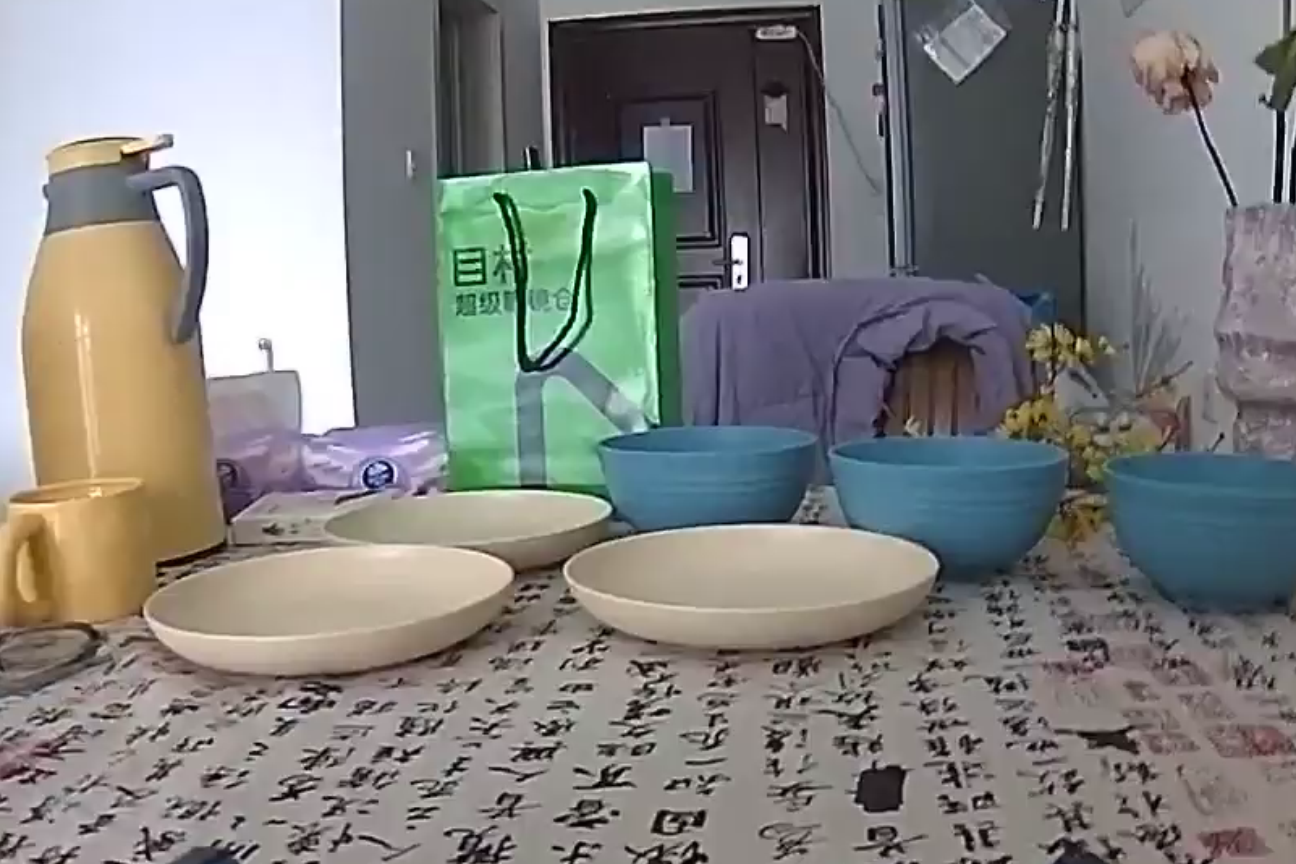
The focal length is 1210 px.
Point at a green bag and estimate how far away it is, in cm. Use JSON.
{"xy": [559, 274], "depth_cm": 90.2}
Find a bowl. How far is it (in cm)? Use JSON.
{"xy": [981, 500], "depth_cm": 66.8}
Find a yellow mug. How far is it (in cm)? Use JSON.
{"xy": [73, 544], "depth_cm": 66.9}
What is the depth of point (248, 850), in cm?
38.6
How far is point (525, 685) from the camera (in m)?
0.549
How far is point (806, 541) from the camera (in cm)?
71.6
